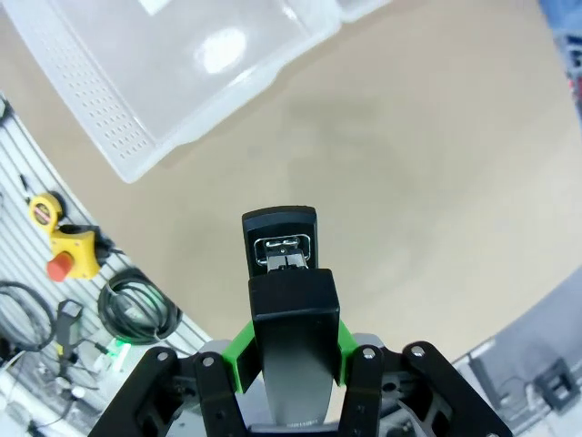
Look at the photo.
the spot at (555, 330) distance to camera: 1.804 meters
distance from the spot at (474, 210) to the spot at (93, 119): 0.416 meters
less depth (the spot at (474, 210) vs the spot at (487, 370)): The spot at (474, 210)
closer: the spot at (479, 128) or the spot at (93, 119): The spot at (93, 119)
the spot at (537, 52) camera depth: 0.279 meters
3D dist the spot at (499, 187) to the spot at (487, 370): 2.157 meters
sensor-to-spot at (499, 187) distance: 0.350 meters
